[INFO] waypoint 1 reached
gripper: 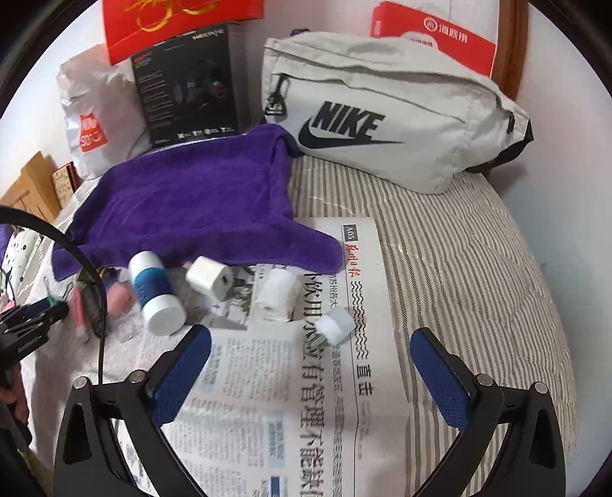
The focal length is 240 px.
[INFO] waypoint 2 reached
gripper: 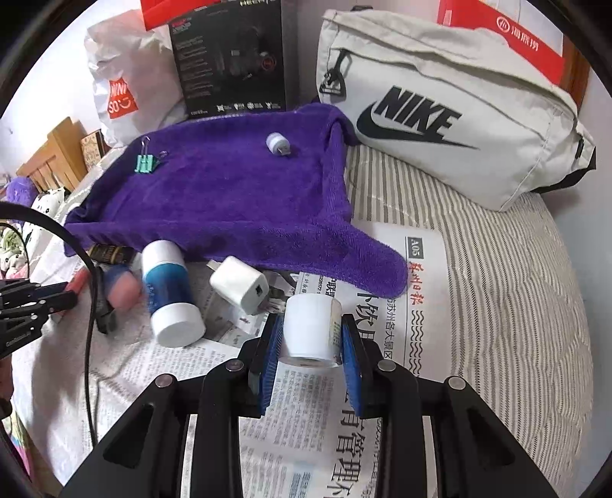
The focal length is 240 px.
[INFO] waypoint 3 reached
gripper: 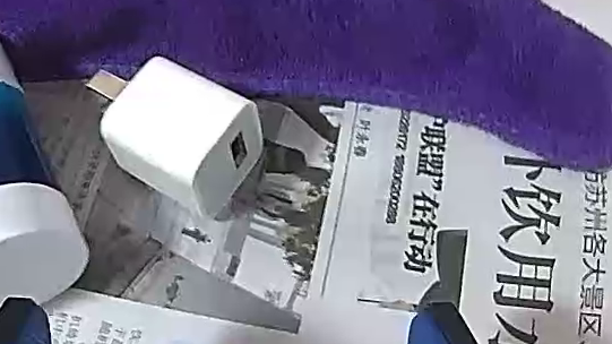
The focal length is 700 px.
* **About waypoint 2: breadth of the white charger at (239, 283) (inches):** 1.0
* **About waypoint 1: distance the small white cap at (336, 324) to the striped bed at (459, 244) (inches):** 7.1
